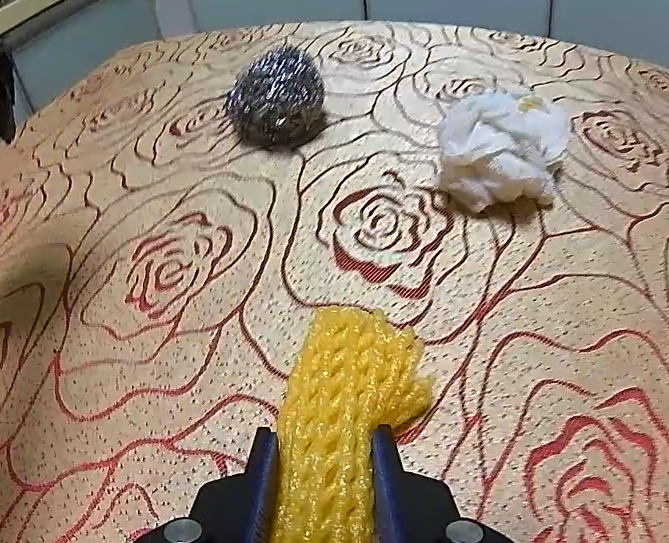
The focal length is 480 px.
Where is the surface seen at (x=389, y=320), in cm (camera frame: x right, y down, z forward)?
(1.9, 1.7, 16.4)

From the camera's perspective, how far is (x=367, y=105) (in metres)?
0.285

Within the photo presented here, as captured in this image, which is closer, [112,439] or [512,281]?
[112,439]

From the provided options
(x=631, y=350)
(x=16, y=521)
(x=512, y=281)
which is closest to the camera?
(x=16, y=521)

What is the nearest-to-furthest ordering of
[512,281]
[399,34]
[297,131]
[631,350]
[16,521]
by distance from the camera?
[16,521]
[631,350]
[512,281]
[297,131]
[399,34]

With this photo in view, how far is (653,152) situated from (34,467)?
0.341m

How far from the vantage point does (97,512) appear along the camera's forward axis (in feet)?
0.397

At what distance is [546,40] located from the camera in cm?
36.6

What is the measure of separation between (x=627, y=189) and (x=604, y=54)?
230 millimetres

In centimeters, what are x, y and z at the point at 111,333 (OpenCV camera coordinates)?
(-8.8, 2.3, 17.4)

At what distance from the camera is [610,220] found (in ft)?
0.640

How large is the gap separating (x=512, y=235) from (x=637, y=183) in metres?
0.093

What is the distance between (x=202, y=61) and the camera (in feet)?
1.297

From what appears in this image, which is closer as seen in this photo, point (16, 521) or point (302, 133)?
point (16, 521)

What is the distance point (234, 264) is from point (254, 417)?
0.072m

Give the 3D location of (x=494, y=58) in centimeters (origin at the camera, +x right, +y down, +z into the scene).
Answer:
(12.6, -17.3, 34.2)

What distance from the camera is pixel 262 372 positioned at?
15.5 centimetres

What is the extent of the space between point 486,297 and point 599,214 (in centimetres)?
8.3

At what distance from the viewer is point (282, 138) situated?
25.4 cm

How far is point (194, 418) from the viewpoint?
0.473 ft

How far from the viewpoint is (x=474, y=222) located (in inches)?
7.81

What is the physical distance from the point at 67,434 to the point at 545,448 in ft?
0.515

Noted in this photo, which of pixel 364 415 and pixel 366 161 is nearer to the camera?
pixel 364 415
